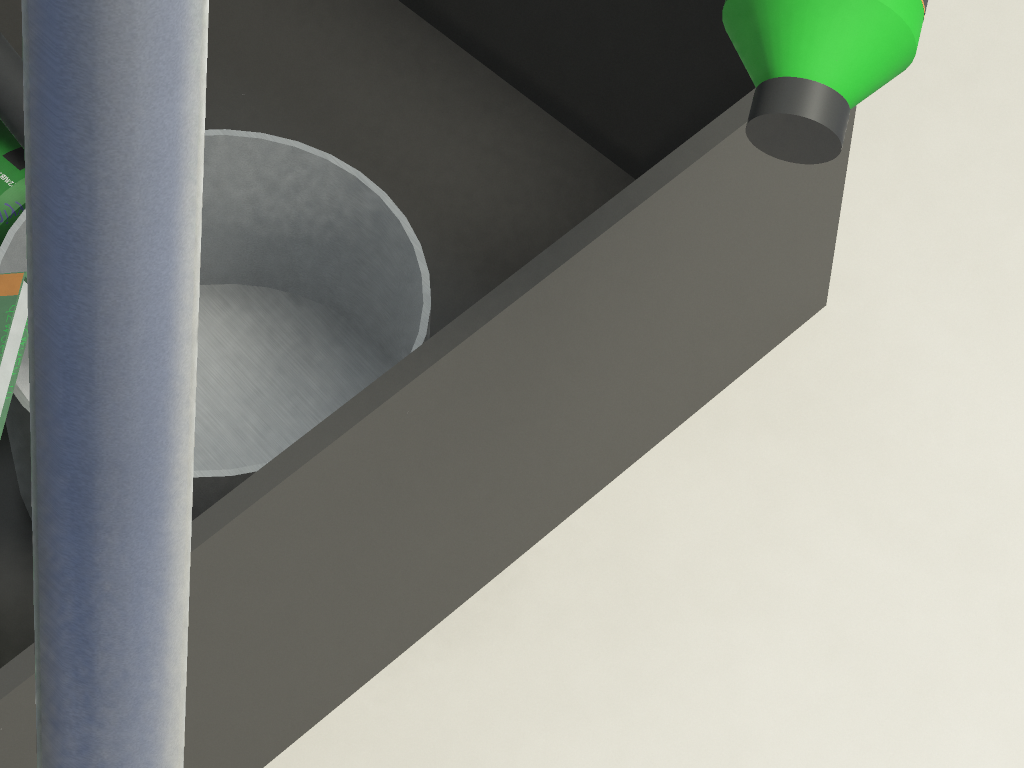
Question: Is the camera more than 1.1 metres away from pixel (743, 590)?
Answer: yes

Question: Verify: pixel (322, 81) has smaller depth from the camera than pixel (136, 54).
Answer: no

Question: Where along the depth axis is pixel (337, 703), counting from the camera in m? Just the number.
Answer: 1.32

Question: How far does pixel (258, 71) lie from the point of view of this shot in m? Just the number.
Answer: 1.52

Question: So how far is pixel (8, 656) from pixel (337, 703) in m? Just the number.
Answer: 0.13

Question: More than 2 metres between the camera and pixel (8, 656)?
Answer: no

